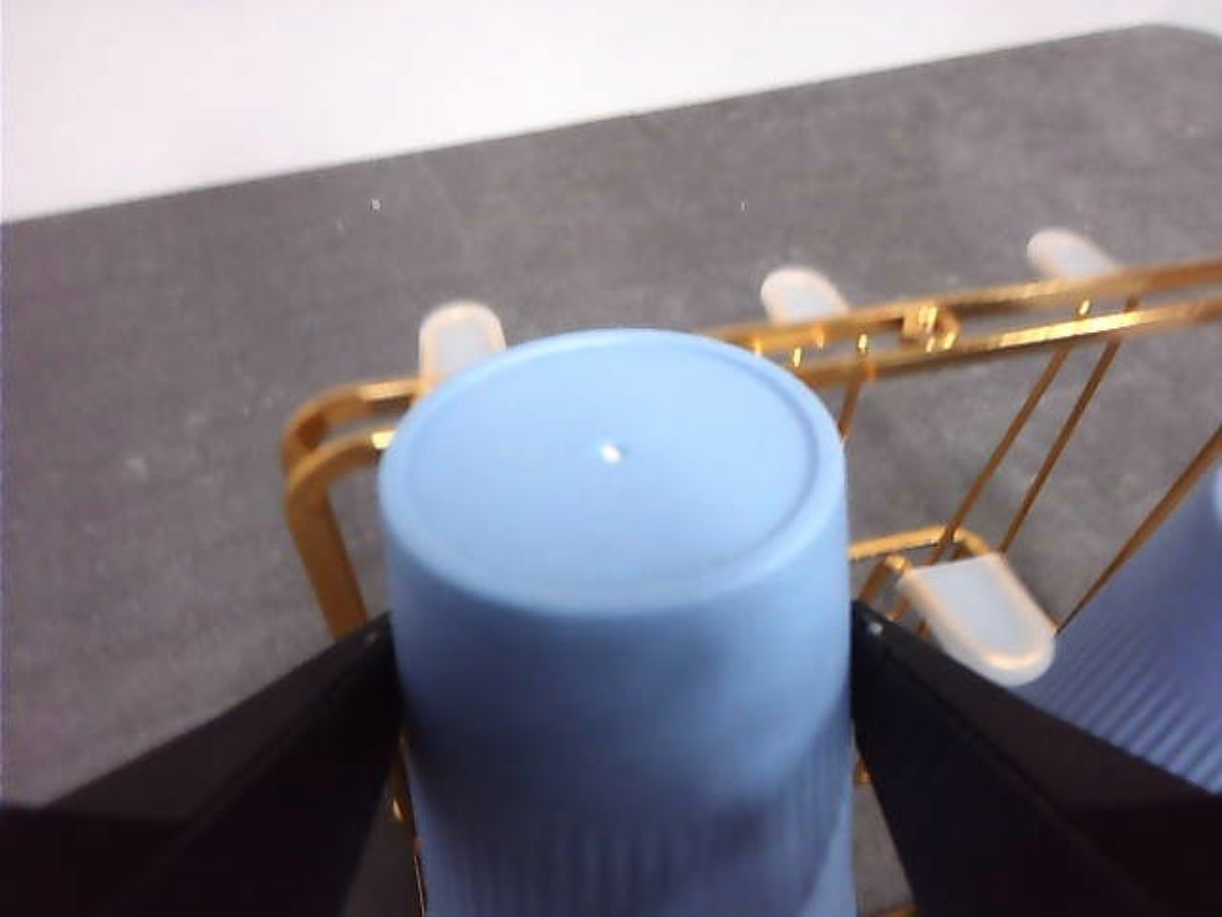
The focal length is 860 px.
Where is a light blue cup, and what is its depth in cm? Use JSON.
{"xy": [613, 505], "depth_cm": 9.2}
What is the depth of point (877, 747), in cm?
11.6
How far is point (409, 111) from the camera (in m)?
0.52
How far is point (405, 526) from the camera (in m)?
0.09
